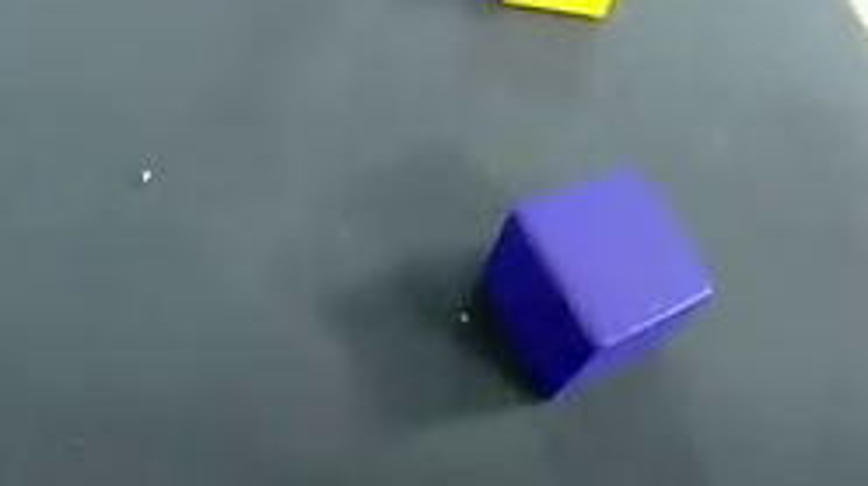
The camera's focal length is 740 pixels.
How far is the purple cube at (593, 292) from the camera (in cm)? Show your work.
Real size ≈ 3.3 cm
Endpoints: (537, 196), (629, 353)
Apparent size = √((629 - 537)² + (353 - 196)²) = 182 px
Depth = focal length · real size / apparent size = 740 · 3.3 / 182 = 13.4 cm
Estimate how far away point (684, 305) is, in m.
0.12
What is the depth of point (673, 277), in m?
0.12
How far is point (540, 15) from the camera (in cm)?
19.2
